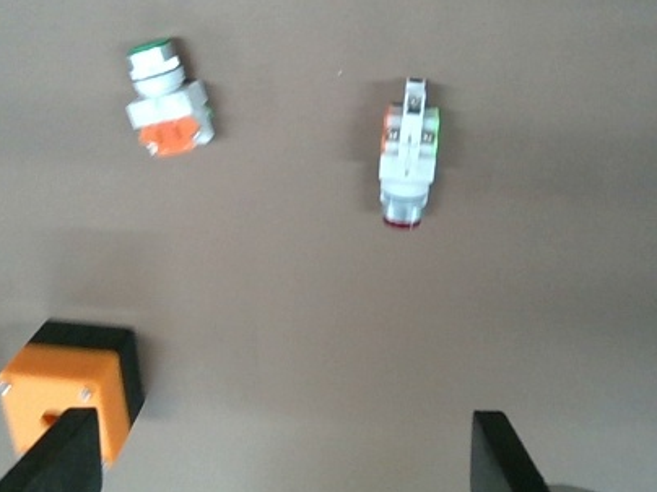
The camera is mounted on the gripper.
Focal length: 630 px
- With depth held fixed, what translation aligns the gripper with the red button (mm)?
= 54 right, 77 up
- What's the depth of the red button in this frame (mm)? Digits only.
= 342
